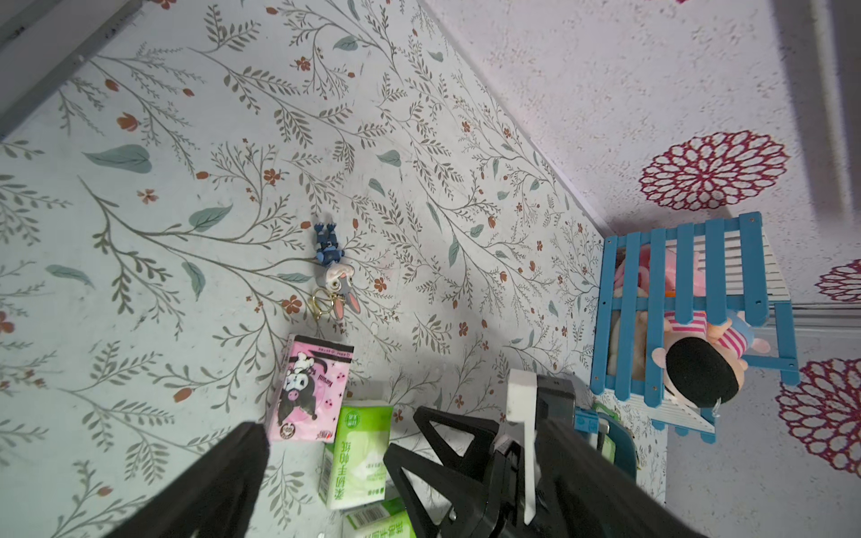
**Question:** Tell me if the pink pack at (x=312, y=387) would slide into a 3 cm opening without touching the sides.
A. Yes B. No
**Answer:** B

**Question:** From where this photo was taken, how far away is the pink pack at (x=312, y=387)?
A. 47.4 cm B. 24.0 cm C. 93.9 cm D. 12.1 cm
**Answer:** B

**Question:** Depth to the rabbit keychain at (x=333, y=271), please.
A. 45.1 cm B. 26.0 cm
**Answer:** B

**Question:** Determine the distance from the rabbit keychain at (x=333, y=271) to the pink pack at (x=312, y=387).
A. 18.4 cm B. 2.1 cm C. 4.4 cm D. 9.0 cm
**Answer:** D

